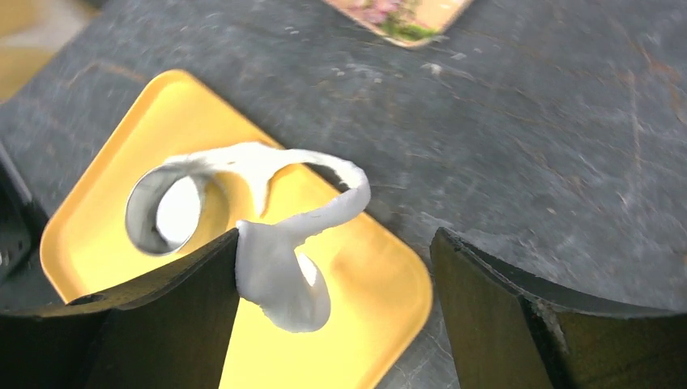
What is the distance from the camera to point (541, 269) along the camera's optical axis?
207 millimetres

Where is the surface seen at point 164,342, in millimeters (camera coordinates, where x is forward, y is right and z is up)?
(80, -41, -34)

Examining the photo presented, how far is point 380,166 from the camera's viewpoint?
24.9 cm

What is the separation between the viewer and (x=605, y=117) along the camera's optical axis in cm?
21.1

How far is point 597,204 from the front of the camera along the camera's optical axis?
0.204 m

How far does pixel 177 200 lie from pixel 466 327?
0.798 feet

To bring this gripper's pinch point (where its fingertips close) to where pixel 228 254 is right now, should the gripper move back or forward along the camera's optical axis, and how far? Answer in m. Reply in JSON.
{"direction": "back", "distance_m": 0.026}

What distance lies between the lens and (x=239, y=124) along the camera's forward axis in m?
0.289

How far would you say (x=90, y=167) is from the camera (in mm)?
319

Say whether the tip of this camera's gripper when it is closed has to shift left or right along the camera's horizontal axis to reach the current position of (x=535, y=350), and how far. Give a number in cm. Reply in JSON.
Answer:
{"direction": "right", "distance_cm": 4.0}

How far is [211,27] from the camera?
1.060 ft

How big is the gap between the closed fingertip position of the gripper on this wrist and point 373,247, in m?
0.094

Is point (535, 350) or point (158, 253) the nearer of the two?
point (535, 350)

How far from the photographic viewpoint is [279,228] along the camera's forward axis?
0.166 meters

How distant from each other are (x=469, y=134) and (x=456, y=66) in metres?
0.051

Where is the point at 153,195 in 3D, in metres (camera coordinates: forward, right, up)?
(0.281, -0.152, 0.000)

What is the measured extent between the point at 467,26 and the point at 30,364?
28.0 centimetres

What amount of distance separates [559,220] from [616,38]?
12.1 cm

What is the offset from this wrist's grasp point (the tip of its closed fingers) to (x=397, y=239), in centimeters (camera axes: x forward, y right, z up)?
(7.6, 3.7, -1.1)

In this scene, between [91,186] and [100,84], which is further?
[100,84]

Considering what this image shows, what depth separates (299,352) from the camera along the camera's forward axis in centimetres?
24.2

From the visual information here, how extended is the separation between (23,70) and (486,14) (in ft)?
1.622

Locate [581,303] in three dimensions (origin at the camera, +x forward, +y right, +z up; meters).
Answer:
(0.072, 0.050, -0.022)

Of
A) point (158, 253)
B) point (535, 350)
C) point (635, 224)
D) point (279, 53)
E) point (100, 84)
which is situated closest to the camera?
point (535, 350)

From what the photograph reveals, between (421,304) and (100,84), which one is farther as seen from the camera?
(100,84)

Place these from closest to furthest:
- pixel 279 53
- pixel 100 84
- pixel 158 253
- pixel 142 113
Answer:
pixel 158 253, pixel 279 53, pixel 142 113, pixel 100 84

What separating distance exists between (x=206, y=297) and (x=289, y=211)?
159mm
